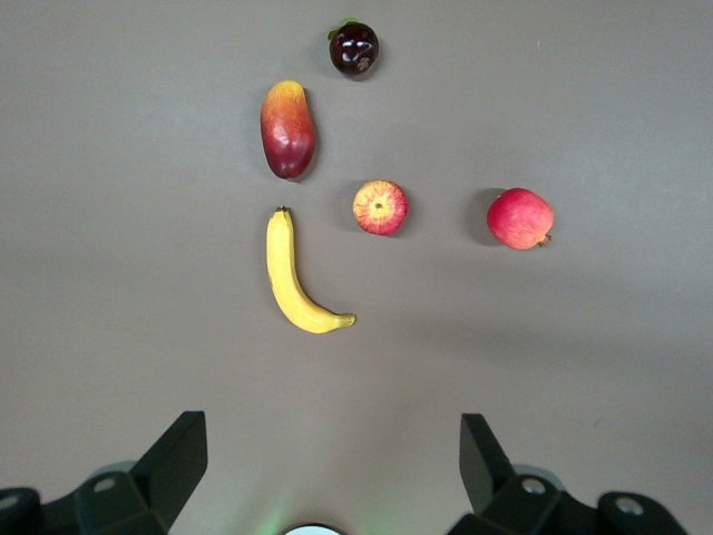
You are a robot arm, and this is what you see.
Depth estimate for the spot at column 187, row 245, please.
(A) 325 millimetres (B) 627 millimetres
(B) 627 millimetres
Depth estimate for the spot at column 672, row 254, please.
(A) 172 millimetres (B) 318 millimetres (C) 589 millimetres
(C) 589 millimetres
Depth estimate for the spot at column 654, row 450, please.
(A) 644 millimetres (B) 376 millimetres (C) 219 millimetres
(A) 644 millimetres
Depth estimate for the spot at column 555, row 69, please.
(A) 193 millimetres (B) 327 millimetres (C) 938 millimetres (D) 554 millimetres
(D) 554 millimetres
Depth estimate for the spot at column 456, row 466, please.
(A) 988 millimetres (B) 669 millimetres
(B) 669 millimetres
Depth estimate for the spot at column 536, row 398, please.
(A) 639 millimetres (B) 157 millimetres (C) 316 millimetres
(A) 639 millimetres
